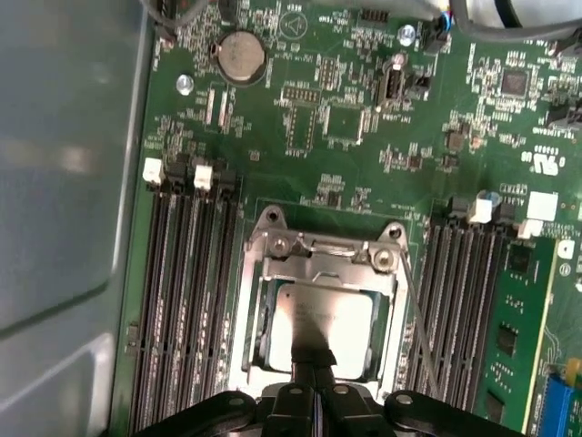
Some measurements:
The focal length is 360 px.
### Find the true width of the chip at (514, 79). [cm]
approximately 1.2 centimetres

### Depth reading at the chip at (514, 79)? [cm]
approximately 16.1 centimetres

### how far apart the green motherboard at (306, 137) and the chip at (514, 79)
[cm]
approximately 9.8 centimetres

